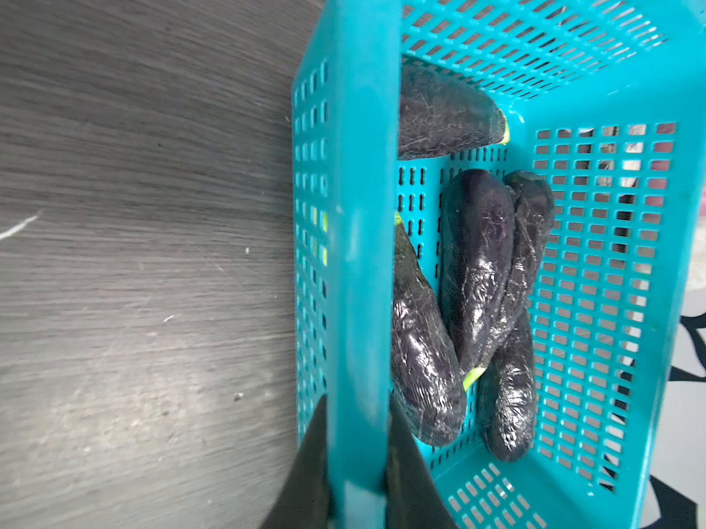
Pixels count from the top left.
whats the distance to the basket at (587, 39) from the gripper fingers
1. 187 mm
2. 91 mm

1

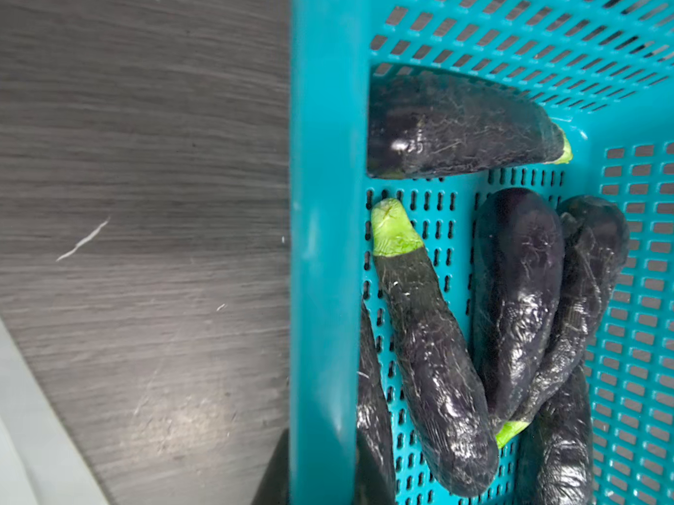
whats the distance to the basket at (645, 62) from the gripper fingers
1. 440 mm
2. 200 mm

2

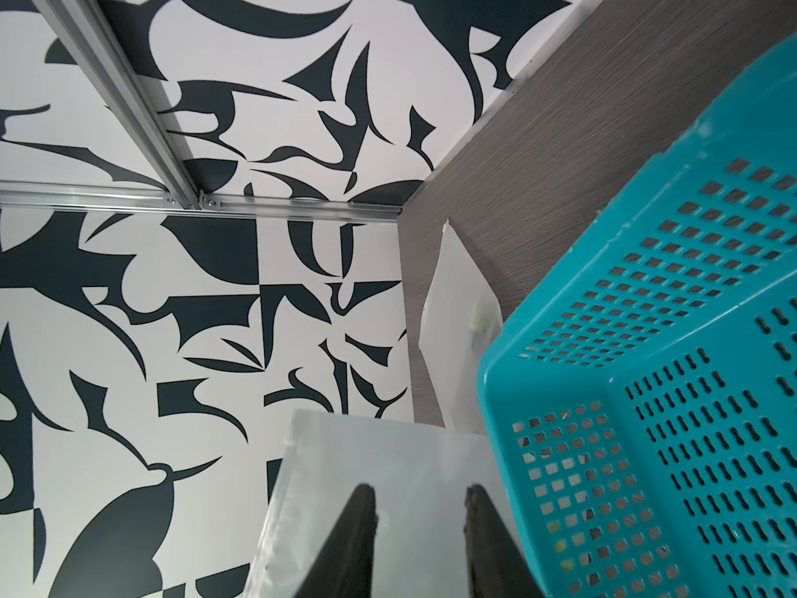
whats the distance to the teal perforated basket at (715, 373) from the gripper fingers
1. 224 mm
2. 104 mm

1

